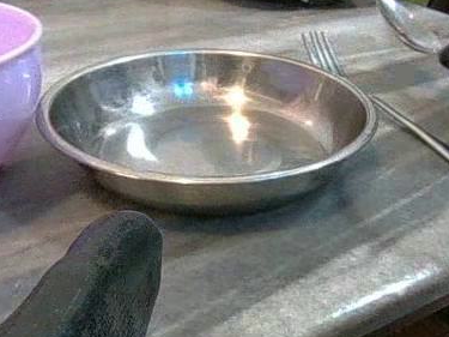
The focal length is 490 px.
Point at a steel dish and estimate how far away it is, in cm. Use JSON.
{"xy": [206, 124], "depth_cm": 26.4}
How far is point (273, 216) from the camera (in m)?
0.209
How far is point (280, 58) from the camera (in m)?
0.282
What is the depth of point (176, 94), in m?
0.270
